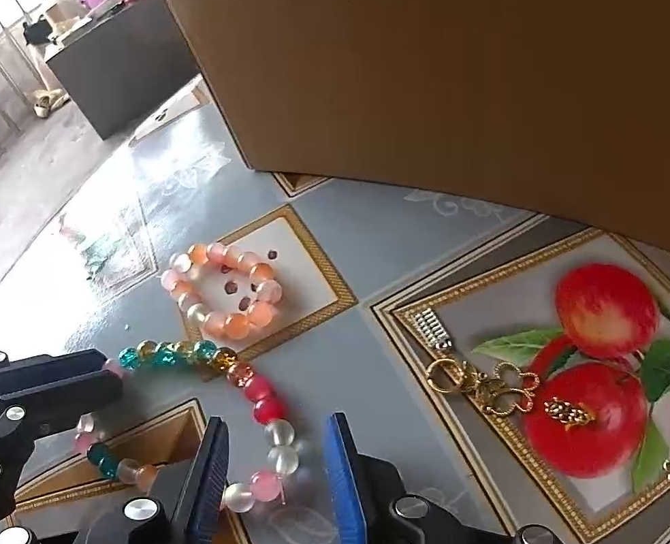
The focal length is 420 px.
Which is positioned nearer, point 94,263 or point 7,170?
point 94,263

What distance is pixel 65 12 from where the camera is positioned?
1.164 m

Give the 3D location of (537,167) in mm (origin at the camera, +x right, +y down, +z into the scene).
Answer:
(89, -48, 165)

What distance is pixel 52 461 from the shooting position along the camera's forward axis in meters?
0.159

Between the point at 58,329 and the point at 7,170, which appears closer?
the point at 58,329

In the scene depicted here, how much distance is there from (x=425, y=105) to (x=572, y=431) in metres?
0.139

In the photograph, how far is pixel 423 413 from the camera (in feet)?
0.468

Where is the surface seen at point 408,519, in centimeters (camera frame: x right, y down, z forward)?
(1.6, 4.9, 7.3)

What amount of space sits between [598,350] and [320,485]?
11.9 centimetres

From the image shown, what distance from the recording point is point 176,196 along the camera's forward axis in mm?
247

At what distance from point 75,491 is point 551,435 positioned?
20.5cm

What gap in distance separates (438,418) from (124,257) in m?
0.193

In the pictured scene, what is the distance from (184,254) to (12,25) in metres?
2.538

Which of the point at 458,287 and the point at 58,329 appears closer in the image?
the point at 458,287

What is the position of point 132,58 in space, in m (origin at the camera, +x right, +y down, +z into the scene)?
(-0.699, -0.813, 1.269)

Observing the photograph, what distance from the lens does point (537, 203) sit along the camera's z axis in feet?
0.594

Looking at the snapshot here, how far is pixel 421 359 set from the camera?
15.5 cm

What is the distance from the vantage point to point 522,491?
11.9 centimetres

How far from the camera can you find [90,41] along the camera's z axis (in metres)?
1.124

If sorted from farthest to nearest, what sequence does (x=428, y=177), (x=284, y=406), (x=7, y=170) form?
(x=7, y=170), (x=428, y=177), (x=284, y=406)

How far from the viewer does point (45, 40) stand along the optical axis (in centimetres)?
129.4

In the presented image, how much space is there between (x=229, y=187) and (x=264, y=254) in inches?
2.46

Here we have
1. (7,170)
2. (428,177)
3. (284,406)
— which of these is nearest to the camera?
(284,406)
